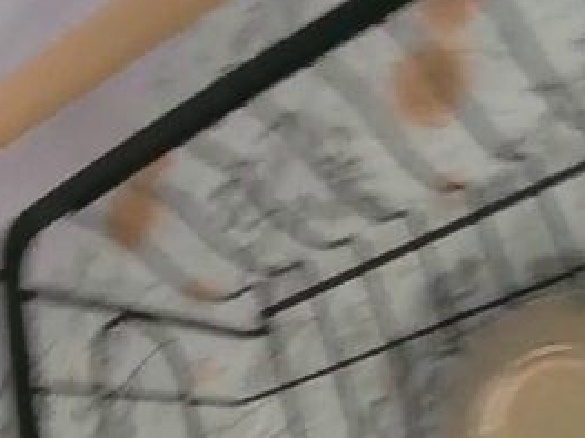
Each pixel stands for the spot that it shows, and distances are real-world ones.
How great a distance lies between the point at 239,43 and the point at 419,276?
17.0 cm

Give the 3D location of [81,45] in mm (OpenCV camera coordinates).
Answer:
(-63, -51, 280)

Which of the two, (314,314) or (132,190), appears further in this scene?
(132,190)

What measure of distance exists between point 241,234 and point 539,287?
0.154 m

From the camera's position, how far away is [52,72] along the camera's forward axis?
0.933 ft

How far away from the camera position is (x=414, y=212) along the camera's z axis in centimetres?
43.7

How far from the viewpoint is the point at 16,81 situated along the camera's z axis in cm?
29.1

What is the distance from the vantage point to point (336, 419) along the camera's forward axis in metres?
0.433

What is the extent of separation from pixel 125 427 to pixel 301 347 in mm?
113

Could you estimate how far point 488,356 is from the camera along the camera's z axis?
324 millimetres

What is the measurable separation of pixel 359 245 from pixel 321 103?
0.255 ft

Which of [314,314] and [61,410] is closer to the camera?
[314,314]

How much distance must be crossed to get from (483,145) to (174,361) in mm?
187

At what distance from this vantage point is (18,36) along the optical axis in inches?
18.40

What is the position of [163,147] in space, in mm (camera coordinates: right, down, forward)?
(-44, -24, 323)

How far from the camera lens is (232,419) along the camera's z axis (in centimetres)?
46.2

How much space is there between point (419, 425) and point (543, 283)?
7.9cm

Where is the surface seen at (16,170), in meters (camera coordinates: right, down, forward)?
(-0.147, -0.026, 0.501)

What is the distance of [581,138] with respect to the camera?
1.329 ft

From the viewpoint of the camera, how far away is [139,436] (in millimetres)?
490
